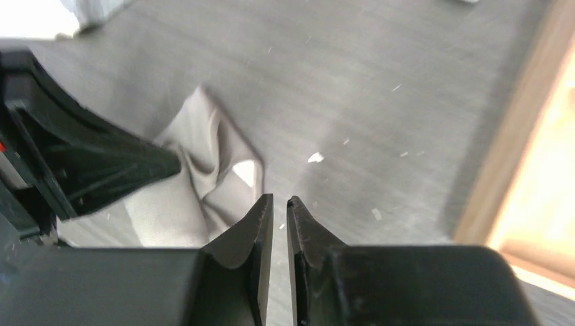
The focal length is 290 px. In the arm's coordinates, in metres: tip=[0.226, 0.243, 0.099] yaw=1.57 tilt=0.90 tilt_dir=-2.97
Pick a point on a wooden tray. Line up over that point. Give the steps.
Wooden tray: pixel (518, 220)
Spot straight below the gripper: (303, 190)
Offset right in the image ≈ 0.153 m
Offset up in the image ≈ -0.019 m
Image right, in the arm's axes = (cos(yaw), sin(yaw)) = (cos(1.57), sin(1.57)) = (0.001, 1.000)
Image up, in the arm's axes = (-sin(yaw), cos(yaw)) = (-1.000, 0.001)
Move = offset right × image right + offset up × image up = 0.153 × (0.001, 1.000) + (-0.019) × (-1.000, 0.001) = (0.019, 0.153) m
Target = tip + move = (0.226, 0.243) + (0.019, 0.153) = (0.245, 0.396) m
Distance to move = √(0.019² + 0.153²) = 0.154 m
Lined up before moving (within 0.02 m)? 0.154 ≥ 0.02, so no
